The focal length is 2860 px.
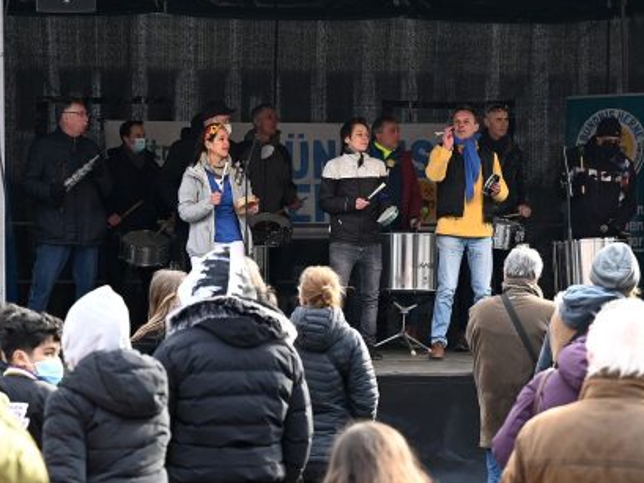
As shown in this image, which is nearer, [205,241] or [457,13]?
[205,241]

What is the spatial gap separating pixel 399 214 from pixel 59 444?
1258cm

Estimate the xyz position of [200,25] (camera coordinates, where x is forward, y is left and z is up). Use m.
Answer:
(24.46, 1.03, 1.84)

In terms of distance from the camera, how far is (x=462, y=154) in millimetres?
20360

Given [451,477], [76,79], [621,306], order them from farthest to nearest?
[76,79]
[451,477]
[621,306]

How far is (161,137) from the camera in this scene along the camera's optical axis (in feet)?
79.0

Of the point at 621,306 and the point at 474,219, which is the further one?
the point at 474,219

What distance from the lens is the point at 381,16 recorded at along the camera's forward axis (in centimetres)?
2472

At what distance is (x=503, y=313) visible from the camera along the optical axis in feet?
45.0

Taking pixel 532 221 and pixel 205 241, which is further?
pixel 532 221

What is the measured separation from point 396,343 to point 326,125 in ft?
13.0

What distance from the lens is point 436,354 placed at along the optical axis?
19.4 m

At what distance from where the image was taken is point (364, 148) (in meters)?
20.7

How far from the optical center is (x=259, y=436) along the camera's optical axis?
1012 cm

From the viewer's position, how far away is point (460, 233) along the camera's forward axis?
20372 millimetres

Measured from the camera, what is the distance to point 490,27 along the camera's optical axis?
2487 centimetres

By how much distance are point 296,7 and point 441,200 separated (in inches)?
184

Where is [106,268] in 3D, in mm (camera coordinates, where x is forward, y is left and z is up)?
(22645, 1698, -210)

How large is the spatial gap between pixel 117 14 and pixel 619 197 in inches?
191

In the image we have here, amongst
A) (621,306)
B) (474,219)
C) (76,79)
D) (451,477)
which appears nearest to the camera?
(621,306)

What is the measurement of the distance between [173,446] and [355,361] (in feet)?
9.00

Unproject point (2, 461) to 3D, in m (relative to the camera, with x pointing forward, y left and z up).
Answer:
(6.27, 0.70, -0.48)

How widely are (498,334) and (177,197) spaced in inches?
307
